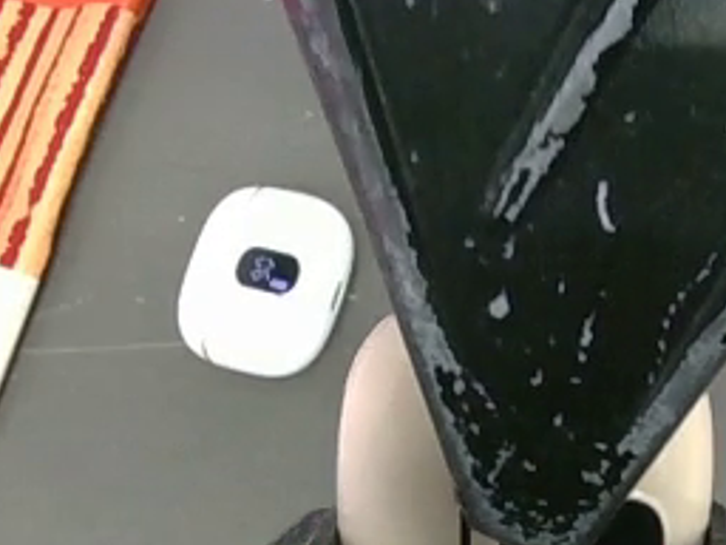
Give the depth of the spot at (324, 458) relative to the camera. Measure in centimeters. 31.4 centimeters
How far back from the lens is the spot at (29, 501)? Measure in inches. 13.4 inches
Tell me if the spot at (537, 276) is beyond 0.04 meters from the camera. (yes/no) Yes
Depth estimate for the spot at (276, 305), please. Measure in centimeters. 31.0 centimeters
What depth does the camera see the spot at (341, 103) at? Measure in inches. 3.4 inches
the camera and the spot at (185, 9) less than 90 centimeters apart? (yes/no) Yes
